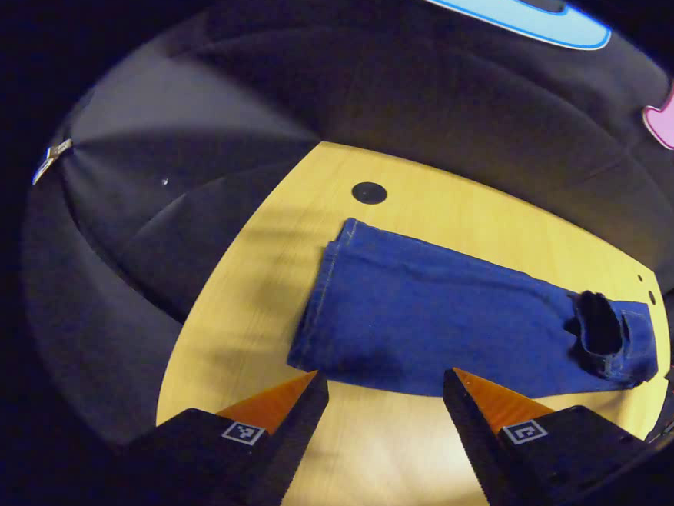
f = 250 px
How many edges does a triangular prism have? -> Nine edges
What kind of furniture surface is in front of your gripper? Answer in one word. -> Table
Which is farther from the spot the photo was taken from, the jeans at (433, 328) or the point at (376, 150)? -> The point at (376, 150) sits farther back.
Give me the range from the camera to the point at (470, 264). -> About 0.284 m.
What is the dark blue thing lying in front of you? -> It is a pair of jeans.
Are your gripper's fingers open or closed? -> They are open, with a gap between them.
Please determine how far apart the jeans at (433, 328) and the point at (360, 303) are. -> Somewhere around 0.085 m.
Check: the point at (360, 303) nearer than 0.5 m to camera? True or false? -> True.
